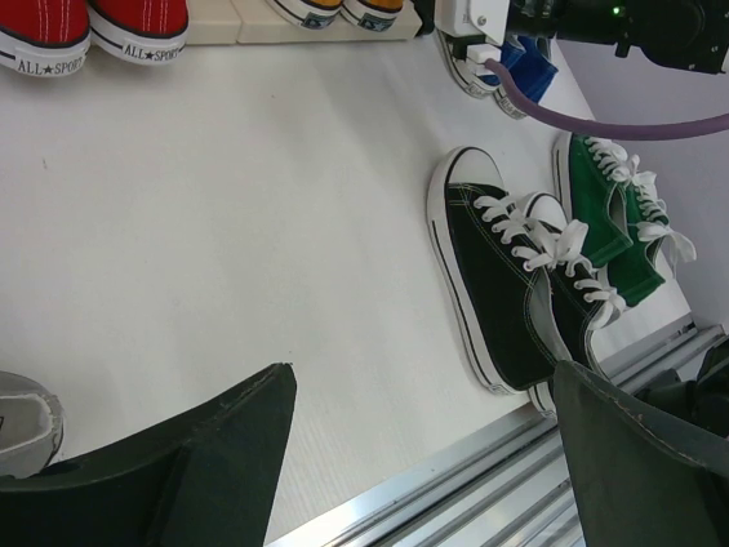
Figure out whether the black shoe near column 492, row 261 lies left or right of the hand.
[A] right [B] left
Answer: [A] right
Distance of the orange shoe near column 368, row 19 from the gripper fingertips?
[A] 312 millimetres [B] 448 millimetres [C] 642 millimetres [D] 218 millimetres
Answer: [B] 448 millimetres
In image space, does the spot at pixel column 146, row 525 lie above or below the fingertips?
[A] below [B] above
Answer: [A] below
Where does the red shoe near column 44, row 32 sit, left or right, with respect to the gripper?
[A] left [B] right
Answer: [A] left
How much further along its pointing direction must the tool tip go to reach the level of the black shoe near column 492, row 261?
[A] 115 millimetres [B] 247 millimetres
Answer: [B] 247 millimetres
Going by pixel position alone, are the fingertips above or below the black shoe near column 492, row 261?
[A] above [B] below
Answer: [B] below
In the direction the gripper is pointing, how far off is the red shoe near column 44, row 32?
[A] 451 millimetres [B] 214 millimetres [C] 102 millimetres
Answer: [B] 214 millimetres
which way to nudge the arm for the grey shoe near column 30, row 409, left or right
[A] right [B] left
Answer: [B] left
